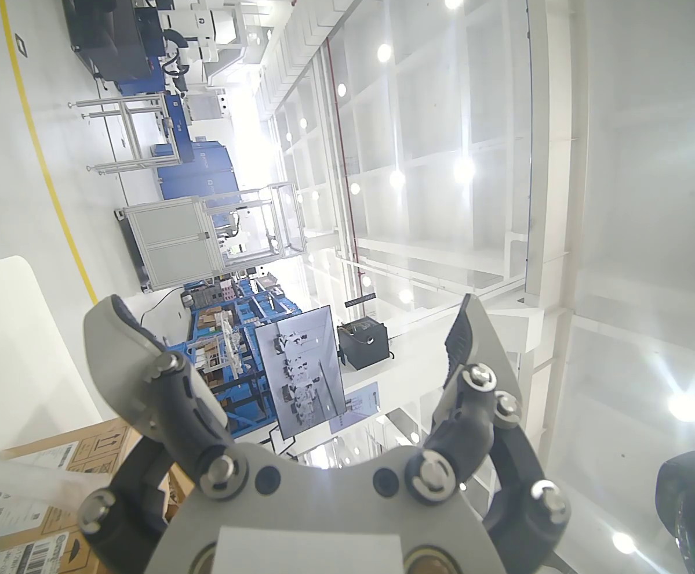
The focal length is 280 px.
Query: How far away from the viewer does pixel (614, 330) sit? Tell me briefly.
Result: The photo places pixel (614, 330) at a depth of 371cm.
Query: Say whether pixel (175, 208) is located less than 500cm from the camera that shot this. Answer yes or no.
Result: yes
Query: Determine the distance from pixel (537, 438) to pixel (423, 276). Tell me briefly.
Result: The Euclidean distance from pixel (537, 438) to pixel (423, 276) measures 388cm.
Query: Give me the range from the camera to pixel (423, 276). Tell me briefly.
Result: The z-distance from the camera to pixel (423, 276) is 559cm.
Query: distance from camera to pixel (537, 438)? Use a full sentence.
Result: Seen from the camera, pixel (537, 438) lies at a depth of 547cm.
